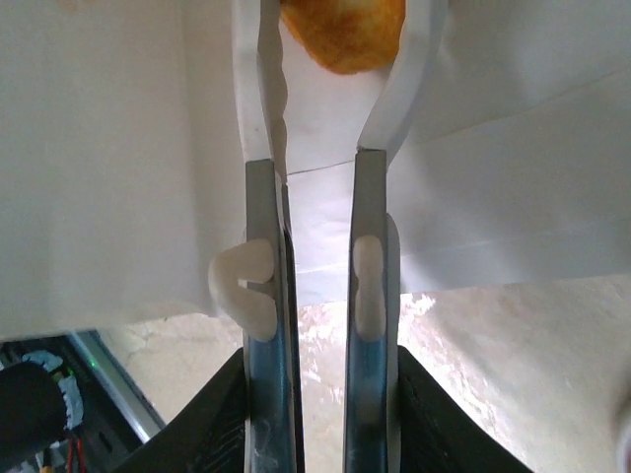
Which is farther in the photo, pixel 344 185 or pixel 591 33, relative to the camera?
pixel 344 185

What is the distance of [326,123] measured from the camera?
0.176 m

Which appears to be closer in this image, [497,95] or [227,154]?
[497,95]

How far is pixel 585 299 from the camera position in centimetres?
14.3

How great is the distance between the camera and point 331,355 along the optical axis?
19.0 centimetres

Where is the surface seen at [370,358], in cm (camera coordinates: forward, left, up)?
(7.6, -1.1, -2.5)

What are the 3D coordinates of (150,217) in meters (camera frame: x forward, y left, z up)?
(0.218, 0.094, 0.010)

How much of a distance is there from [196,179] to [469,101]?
139 millimetres

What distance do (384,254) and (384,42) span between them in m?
0.087

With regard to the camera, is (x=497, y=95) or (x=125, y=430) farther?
(x=125, y=430)

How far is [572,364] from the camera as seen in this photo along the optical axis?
14.7cm

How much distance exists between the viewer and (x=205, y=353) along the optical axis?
0.740 ft

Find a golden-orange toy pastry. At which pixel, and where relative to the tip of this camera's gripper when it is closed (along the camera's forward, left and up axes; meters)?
[340,30], offset (0.036, -0.007, 0.102)

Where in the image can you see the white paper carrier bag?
(119, 148)

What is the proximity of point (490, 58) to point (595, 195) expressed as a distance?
0.063 metres

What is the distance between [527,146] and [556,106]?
0.016m

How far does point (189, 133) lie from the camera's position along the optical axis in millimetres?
205

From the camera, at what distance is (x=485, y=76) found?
147 mm

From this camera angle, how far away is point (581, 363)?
0.478 ft
